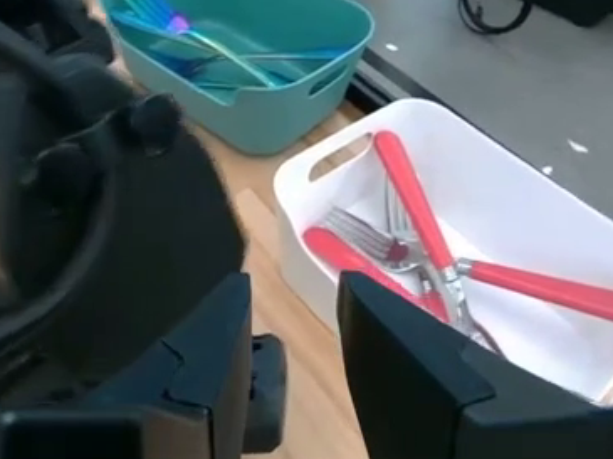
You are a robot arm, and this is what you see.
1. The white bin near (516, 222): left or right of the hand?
right
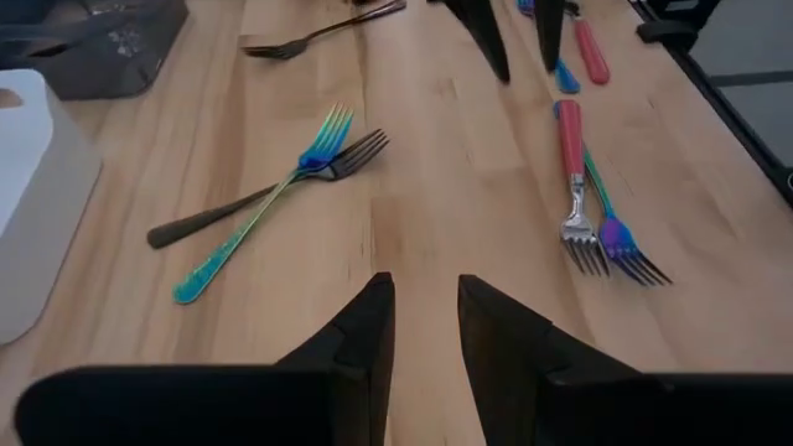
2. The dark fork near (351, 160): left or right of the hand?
left
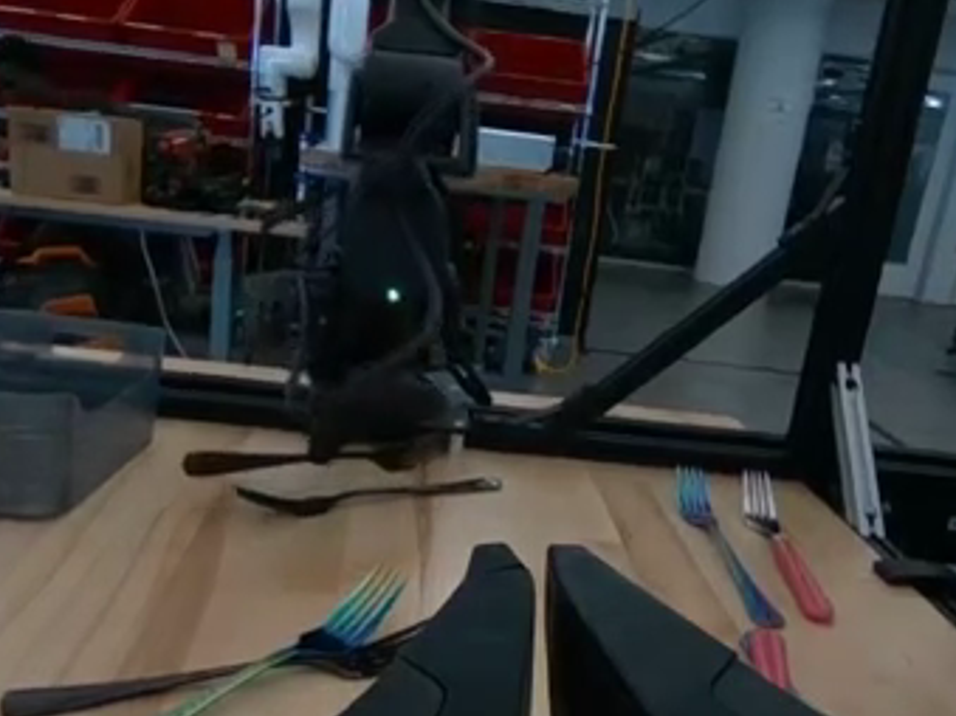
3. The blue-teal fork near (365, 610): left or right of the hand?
left
